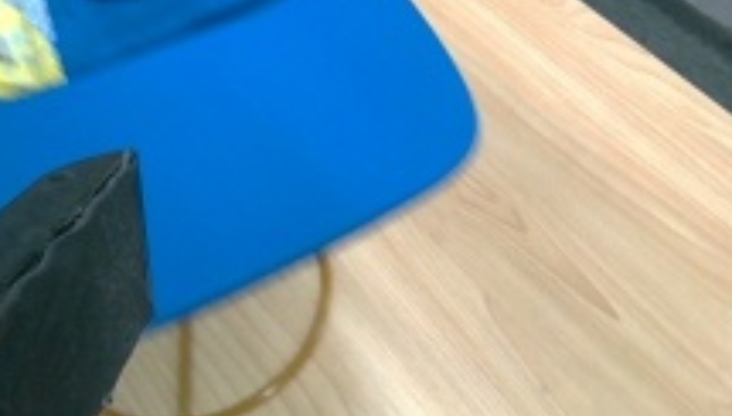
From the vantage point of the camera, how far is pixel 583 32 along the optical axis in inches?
21.36

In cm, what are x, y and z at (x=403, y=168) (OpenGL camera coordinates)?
(0.9, 1.0, -18.0)

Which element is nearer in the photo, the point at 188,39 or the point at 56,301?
the point at 56,301

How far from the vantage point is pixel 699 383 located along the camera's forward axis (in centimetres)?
40.4

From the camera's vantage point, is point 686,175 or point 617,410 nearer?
point 617,410

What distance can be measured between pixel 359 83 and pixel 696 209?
346mm

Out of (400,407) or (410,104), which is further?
(400,407)

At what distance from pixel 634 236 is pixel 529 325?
9.5cm

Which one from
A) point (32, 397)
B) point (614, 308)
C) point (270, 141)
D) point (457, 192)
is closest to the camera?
point (32, 397)

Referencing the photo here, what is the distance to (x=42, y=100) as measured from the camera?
185 millimetres

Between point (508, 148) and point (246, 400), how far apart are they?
0.739ft

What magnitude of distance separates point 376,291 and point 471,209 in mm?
80

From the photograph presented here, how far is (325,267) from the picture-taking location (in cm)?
42.1

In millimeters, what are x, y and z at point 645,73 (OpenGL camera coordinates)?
(203, 98, -525)

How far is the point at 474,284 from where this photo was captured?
0.42 metres

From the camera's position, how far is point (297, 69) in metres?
0.19

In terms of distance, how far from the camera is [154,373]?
383 mm

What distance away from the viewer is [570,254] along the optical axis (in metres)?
0.44

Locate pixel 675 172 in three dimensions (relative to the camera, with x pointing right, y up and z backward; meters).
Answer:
(0.203, 0.024, -0.479)

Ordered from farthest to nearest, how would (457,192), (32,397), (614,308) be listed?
(457,192) > (614,308) > (32,397)

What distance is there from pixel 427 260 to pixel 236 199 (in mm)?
267

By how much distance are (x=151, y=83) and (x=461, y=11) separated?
39.7cm

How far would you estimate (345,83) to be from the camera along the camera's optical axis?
19.0cm
